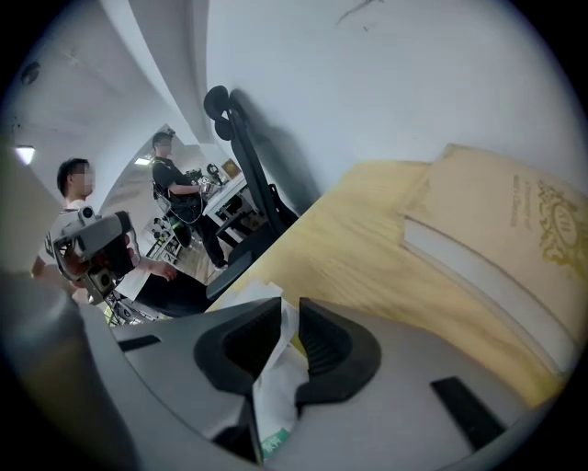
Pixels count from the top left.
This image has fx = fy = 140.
> How far does the camera sit from point (378, 273)?
5.0 inches
> Which of point (180, 135) and point (372, 166) is at the front, depth-wise?
point (372, 166)
> Going by depth from the camera, is point (332, 171) the nearer one relative to point (396, 177)? Yes or no?
no
> how far is it point (378, 273) to point (372, 166)
8.7 inches
> Distance of point (271, 254) from the lens?
10.0 inches
> How far apart are point (404, 166) and point (271, 254) in real space, point to point?
11.3 inches
> Tell me how far into the scene point (404, 166) sits, measured from the camera.
7.4 inches
